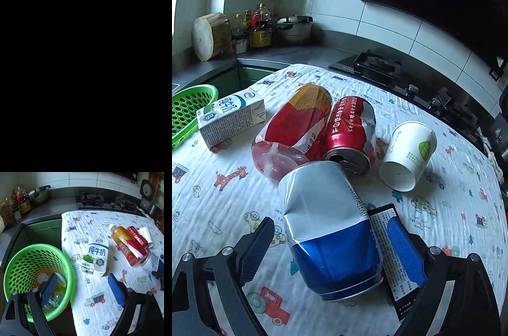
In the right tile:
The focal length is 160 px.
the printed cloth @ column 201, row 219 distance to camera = 12.1 cm
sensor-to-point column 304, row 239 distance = 10.2 cm
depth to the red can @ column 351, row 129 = 16.1 cm
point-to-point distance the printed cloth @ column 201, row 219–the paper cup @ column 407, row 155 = 25.1 cm
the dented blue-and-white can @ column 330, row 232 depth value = 10.6 cm
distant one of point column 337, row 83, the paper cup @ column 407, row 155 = point column 337, row 83
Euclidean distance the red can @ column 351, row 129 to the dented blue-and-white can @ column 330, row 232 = 10.4 cm
